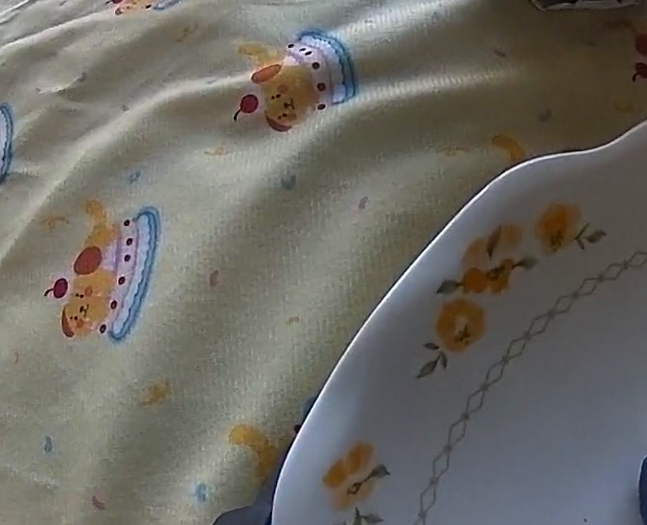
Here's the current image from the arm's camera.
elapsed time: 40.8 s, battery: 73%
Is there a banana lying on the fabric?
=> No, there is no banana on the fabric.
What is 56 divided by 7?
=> 8
How far is the spot at pixel column 438, row 132 to the tablecloth located at column 113, row 129? Round it. Write numbers in words.
=> Ten centimetres
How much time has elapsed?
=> 40.8 s
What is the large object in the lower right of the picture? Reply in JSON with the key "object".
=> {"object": "white plate"}
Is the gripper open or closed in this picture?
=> Can't tell from this view
